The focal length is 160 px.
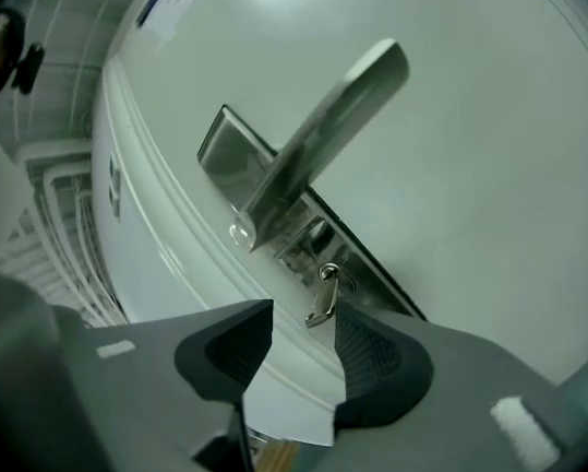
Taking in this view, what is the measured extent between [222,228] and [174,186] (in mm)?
106

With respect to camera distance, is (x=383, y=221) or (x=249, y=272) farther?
(x=249, y=272)

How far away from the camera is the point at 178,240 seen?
8.39 inches

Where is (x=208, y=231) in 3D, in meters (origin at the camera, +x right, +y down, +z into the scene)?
(-0.106, -0.005, 0.194)

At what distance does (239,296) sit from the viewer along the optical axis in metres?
0.201

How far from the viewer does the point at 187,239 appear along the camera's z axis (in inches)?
8.18

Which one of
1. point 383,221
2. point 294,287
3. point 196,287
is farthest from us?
point 196,287

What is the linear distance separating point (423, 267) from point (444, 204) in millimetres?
52

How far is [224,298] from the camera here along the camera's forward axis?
0.210 metres

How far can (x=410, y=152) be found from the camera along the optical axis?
0.090m

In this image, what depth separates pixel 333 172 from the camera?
0.117m

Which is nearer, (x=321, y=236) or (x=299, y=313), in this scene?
(x=321, y=236)

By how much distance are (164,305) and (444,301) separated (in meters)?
0.549

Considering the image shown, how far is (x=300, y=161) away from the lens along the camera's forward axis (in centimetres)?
6.4

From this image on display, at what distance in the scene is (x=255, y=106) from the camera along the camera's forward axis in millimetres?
117

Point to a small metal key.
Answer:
[324,294]

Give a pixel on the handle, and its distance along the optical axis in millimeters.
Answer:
(326, 129), 54 millimeters

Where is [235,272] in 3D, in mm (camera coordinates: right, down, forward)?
(-72, 45, 195)

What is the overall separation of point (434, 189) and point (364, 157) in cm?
5.6
